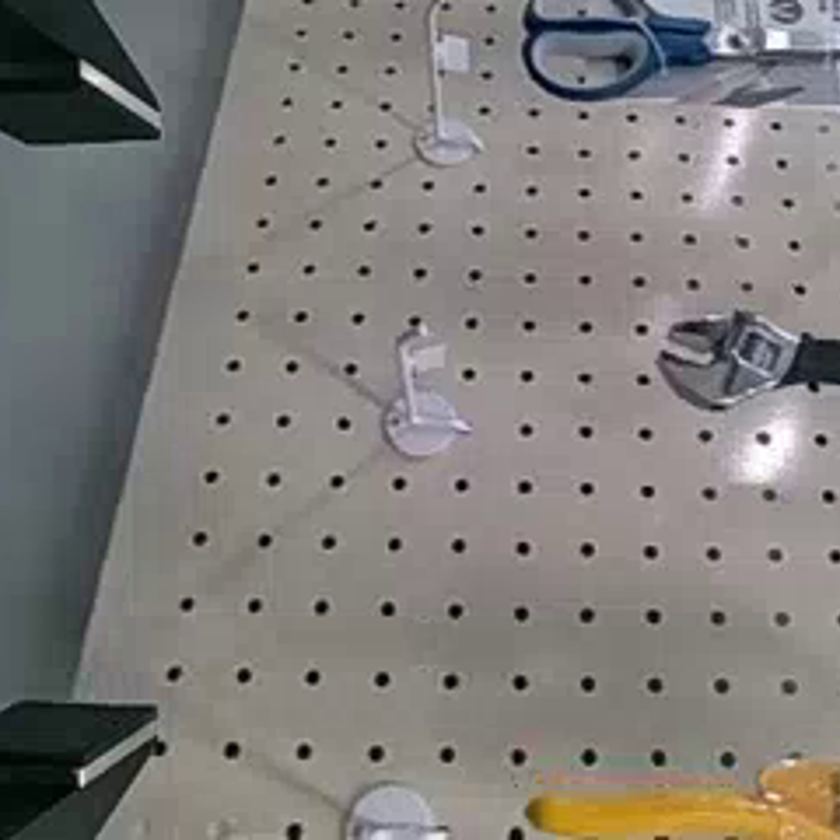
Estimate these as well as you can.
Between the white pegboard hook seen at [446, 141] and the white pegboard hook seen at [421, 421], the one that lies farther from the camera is the white pegboard hook seen at [446, 141].
